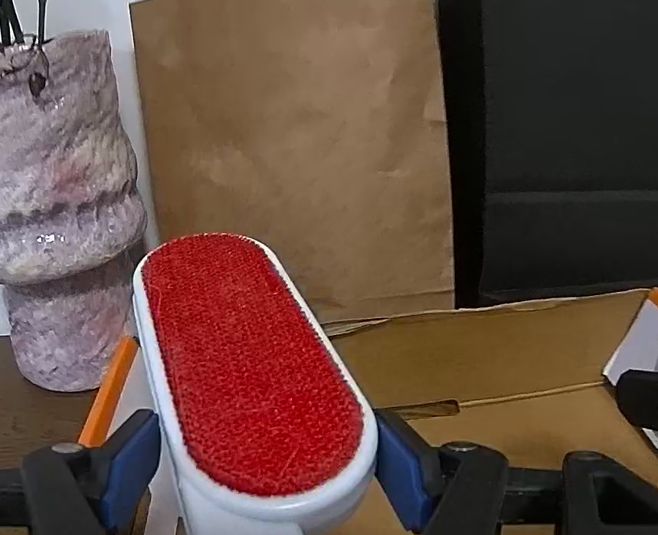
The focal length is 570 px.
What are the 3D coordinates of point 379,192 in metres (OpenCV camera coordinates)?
(0.032, -0.047, 0.359)

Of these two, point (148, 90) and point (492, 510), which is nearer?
point (492, 510)

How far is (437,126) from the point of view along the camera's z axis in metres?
0.35

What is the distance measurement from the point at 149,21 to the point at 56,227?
15.3 centimetres

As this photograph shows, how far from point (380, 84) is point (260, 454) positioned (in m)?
0.27

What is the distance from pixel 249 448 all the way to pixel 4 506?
0.186 feet

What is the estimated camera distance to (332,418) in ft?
0.44

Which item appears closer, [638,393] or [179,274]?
[638,393]

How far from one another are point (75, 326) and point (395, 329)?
0.21 meters

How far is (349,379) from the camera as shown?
0.481ft

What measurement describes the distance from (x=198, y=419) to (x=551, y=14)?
0.961 feet

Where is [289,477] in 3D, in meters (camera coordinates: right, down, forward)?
(-0.008, 0.046, 0.118)

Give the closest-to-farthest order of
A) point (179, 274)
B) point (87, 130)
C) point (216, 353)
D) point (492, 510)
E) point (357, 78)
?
point (492, 510)
point (216, 353)
point (179, 274)
point (87, 130)
point (357, 78)

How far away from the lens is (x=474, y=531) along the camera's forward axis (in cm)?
7.4

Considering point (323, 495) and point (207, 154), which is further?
point (207, 154)

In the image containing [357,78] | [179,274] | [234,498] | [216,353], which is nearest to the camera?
[234,498]

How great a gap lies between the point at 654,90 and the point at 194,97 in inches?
11.78

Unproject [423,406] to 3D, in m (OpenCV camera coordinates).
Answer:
(0.060, 0.085, 0.343)

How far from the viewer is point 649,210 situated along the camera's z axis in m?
0.34

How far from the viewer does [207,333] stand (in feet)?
0.52

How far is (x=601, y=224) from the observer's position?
1.109ft

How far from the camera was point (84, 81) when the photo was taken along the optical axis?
0.996 feet

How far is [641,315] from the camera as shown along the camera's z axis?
0.33 meters
